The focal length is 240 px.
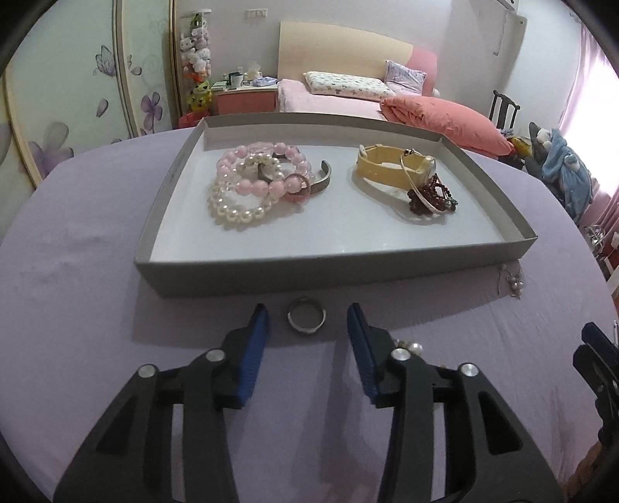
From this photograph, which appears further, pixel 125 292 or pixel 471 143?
pixel 471 143

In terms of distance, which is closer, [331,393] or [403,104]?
[331,393]

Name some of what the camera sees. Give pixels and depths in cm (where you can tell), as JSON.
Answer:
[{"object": "thin silver bangle", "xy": [424, 202]}, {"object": "dark metal open cuff", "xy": [323, 180], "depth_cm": 18.8}, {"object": "plain silver metal ring", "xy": [306, 319]}, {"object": "lilac tablecloth", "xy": [77, 271]}, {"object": "small pink ring", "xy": [298, 188]}, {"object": "pearl cluster pendant", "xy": [513, 283]}]

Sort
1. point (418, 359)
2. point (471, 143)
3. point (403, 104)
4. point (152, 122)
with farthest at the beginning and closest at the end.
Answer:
point (152, 122)
point (403, 104)
point (471, 143)
point (418, 359)

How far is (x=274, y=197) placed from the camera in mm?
174

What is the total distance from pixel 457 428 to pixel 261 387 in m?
0.087

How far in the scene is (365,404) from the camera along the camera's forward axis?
0.317ft

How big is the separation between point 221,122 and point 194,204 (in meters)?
0.114

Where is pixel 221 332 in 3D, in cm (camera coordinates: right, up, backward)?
(-4.5, -4.2, -11.4)

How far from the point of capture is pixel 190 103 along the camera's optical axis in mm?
1427

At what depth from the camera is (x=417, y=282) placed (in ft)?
0.473

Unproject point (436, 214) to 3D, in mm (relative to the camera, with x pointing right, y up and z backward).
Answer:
(118, 35, -194)

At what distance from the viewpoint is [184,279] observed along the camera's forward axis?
110 mm

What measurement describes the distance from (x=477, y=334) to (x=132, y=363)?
8.35 inches

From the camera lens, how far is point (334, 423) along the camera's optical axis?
0.090 m

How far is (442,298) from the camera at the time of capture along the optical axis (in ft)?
0.455

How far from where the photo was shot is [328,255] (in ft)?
0.363

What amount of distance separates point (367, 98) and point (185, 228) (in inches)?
66.36
